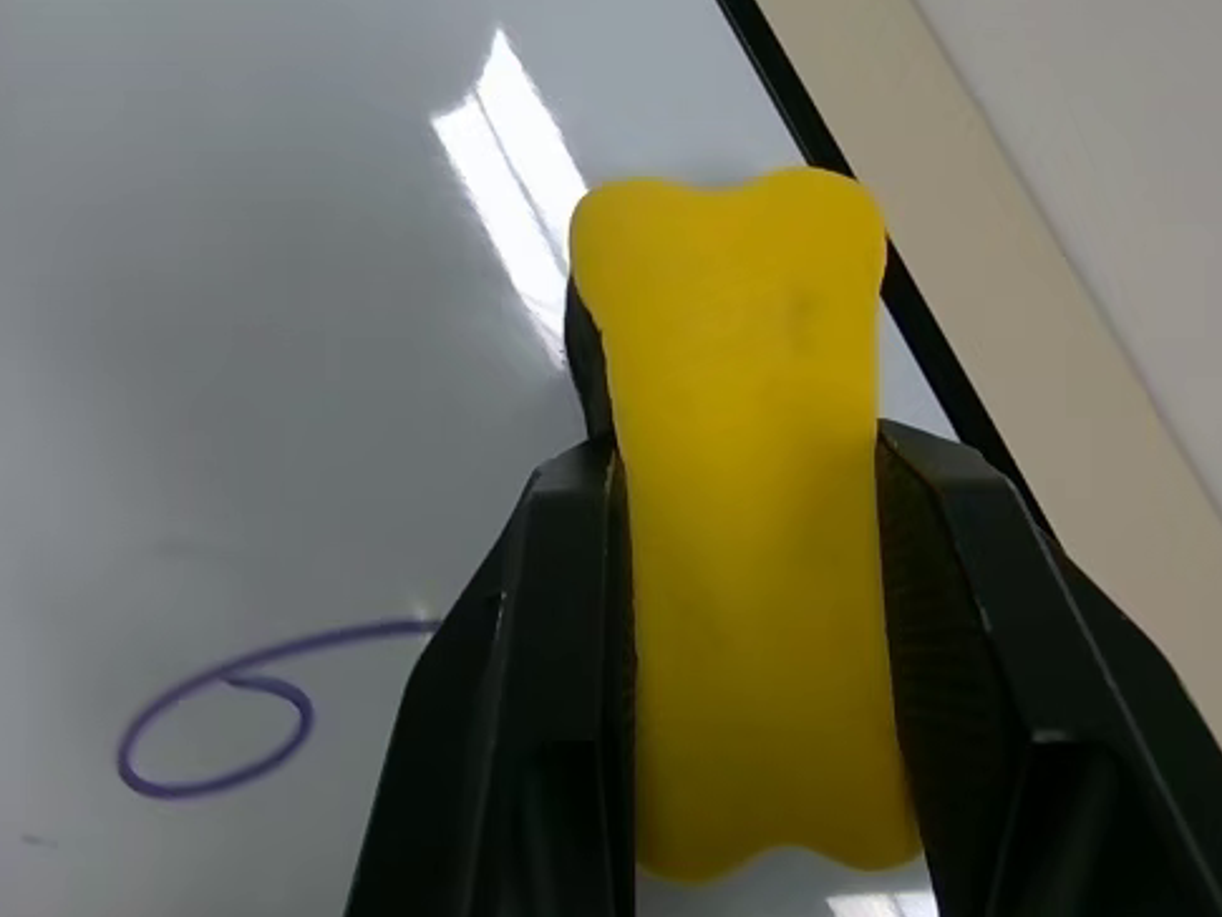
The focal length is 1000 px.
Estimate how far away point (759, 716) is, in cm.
8.5
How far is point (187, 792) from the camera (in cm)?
10.9
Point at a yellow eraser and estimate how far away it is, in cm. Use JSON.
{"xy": [747, 527], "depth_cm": 8.9}
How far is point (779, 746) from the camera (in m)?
0.084
